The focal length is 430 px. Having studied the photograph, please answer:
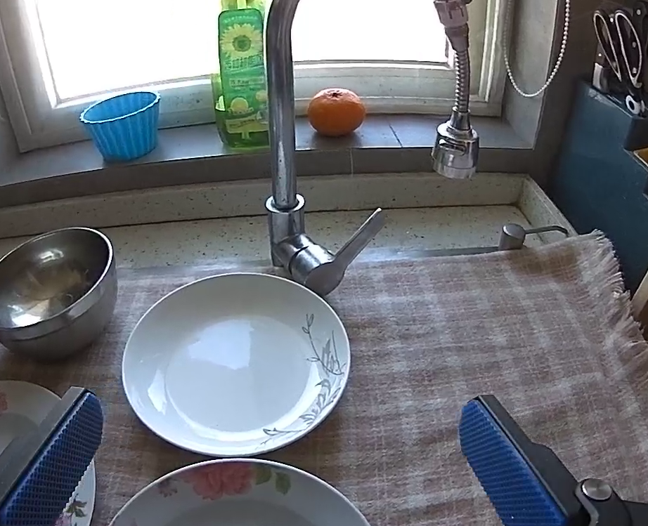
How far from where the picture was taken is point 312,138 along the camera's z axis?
0.555 m

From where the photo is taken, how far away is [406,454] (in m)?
0.295

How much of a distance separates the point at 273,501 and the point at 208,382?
120mm

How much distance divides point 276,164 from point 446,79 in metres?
0.417

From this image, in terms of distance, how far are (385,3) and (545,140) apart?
1.036ft

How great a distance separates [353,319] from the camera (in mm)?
393

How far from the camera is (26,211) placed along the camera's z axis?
1.692ft

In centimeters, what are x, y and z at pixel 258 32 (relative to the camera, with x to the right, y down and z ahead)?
(-6.8, -26.1, 43.6)

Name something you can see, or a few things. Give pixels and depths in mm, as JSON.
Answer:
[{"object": "tall steel faucet", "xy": [287, 123], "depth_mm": 346}, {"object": "knife block", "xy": [620, 137], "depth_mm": 407}, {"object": "blue cup", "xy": [123, 123], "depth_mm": 477}, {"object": "sprig plate", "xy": [237, 365], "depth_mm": 348}, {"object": "orange", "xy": [336, 111], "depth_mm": 527}, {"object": "green soap bottle", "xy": [241, 67], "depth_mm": 460}]

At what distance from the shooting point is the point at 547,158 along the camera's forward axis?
1.838ft

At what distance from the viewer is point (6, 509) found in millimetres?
54

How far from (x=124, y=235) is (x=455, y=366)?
17.36 inches

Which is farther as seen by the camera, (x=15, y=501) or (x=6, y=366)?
(x=6, y=366)

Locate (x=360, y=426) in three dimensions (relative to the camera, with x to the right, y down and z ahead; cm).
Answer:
(3.0, 12.3, 31.0)

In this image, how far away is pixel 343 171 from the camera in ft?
1.814

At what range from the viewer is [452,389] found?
337mm

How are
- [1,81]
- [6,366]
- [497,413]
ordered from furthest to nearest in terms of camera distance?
[1,81] > [6,366] > [497,413]

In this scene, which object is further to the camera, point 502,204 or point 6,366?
point 502,204
